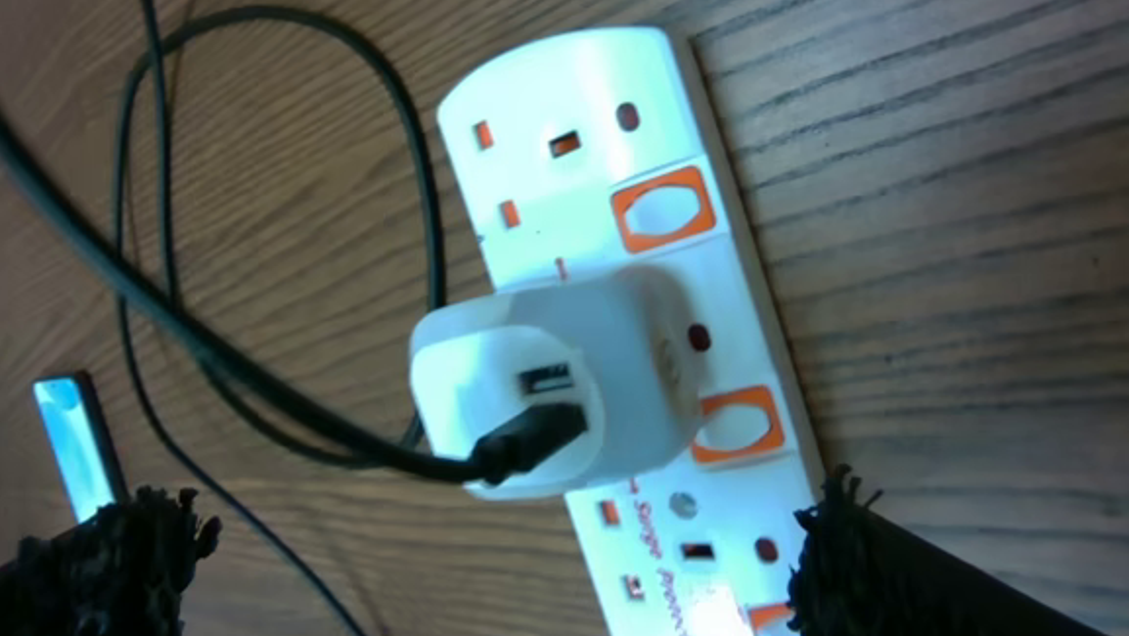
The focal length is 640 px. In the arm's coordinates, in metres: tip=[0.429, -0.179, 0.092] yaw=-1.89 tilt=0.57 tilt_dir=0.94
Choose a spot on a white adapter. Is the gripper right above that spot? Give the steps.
White adapter: at (576, 345)
Where the gripper would land: (613, 419)
Gap right in the image ≈ -0.009 m
Gap up in the image ≈ 0.015 m
Image right, in the arm's axes = (cos(yaw), sin(yaw)) = (cos(-1.89), sin(-1.89)) = (-0.314, -0.949)
Image up, in the arm's axes = (-sin(yaw), cos(yaw)) = (0.949, -0.314)
Move = gap right * image right + gap up * image up = -0.009 * (-0.314, -0.949) + 0.015 * (0.949, -0.314) = (0.017, 0.004) m
Goal = tip + move = (0.429, -0.179) + (0.017, 0.004) = (0.446, -0.175) m
Distance to move = sqrt(0.017^2 + 0.004^2) = 0.017 m
Lined up (within 0.02 m)? 0.017 < 0.02, so yes
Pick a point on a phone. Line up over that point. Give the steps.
Phone: at (75, 425)
Where the gripper would land: (613, 419)
Gap right in the image ≈ -0.391 m
Gap up in the image ≈ -0.131 m
Image right, in the arm's axes = (cos(yaw), sin(yaw)) = (cos(-1.89), sin(-1.89)) = (-0.314, -0.949)
Image up, in the arm's axes = (-sin(yaw), cos(yaw)) = (0.949, -0.314)
Move = gap right * image right + gap up * image up = -0.391 * (-0.314, -0.949) + (-0.131) * (0.949, -0.314) = (-0.002, 0.412) m
Goal = tip + move = (0.429, -0.179) + (-0.002, 0.412) = (0.427, 0.233) m
Distance to move = sqrt((-0.002)^2 + 0.412^2) = 0.412 m
Lined up before the move (within 0.02 m)? 0.412 >= 0.02, so no
